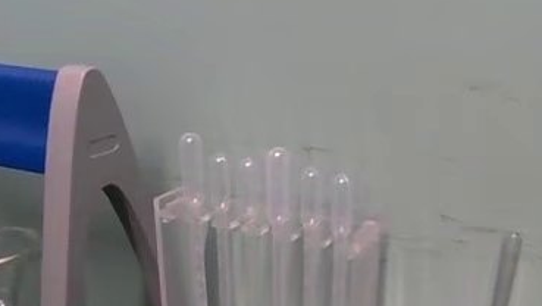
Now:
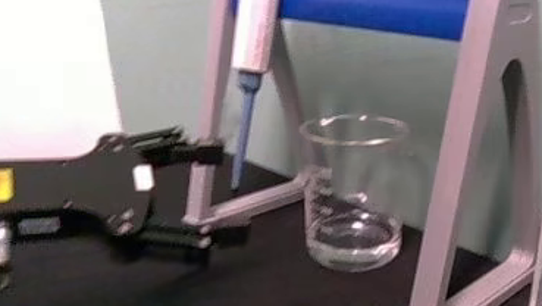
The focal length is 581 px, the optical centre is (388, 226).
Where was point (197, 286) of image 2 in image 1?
out of view
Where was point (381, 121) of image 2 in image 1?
[18, 230]
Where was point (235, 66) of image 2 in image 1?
out of view
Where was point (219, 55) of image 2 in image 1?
out of view
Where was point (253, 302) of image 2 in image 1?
out of view
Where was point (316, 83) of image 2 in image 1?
out of view
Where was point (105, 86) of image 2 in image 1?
out of view
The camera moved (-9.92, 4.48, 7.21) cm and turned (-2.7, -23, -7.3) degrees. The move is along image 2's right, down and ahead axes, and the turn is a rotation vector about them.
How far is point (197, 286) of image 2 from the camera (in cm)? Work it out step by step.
In image 1: out of view, so can't triangulate
Depth: about 47.1 cm
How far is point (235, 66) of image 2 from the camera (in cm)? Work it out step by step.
In image 1: out of view, so can't triangulate
Depth: about 46.4 cm
